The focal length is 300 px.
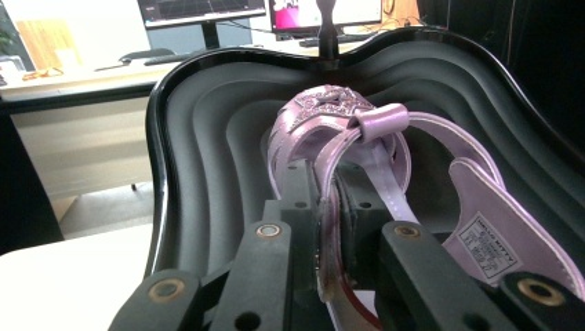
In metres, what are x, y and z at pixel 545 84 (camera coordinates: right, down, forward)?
(0.757, -0.243, 0.890)

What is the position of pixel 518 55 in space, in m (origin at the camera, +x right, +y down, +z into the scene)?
(0.725, -0.354, 0.956)

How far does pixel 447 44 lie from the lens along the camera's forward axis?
253mm

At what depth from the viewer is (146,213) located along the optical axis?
1.58 metres

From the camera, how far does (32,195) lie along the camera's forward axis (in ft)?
3.61

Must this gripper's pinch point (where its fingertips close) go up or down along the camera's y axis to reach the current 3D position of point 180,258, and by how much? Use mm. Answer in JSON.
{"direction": "down", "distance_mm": 42}

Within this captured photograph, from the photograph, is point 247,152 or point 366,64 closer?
point 247,152

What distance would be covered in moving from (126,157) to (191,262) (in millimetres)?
1389

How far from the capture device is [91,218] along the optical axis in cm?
158.2

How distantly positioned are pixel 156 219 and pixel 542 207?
8.91 inches

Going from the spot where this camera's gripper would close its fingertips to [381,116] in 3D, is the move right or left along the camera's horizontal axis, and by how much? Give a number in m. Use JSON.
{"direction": "right", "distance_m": 0.019}

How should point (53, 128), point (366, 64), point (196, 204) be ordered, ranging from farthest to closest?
point (53, 128), point (366, 64), point (196, 204)

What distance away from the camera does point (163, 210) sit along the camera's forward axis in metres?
0.17

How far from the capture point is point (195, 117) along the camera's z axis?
0.22 meters

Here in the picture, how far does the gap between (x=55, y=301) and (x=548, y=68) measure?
4.001 ft

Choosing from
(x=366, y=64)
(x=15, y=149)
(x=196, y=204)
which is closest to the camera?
(x=196, y=204)

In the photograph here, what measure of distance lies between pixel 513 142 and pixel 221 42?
156.0 cm

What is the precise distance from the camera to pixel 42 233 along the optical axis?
1.16 meters

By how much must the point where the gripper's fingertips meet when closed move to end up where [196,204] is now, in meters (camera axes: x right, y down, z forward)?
(-0.067, 0.016, 0.064)

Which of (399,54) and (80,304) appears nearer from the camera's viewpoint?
(399,54)

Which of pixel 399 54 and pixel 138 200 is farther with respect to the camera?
pixel 138 200

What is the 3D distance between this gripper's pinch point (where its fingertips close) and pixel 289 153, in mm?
24

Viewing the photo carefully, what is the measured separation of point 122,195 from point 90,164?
49.5 cm

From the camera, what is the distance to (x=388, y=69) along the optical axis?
24.5 cm

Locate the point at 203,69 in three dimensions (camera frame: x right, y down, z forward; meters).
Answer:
(-0.072, -0.077, 0.239)

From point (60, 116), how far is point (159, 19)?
588 millimetres

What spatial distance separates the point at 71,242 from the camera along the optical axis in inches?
15.60
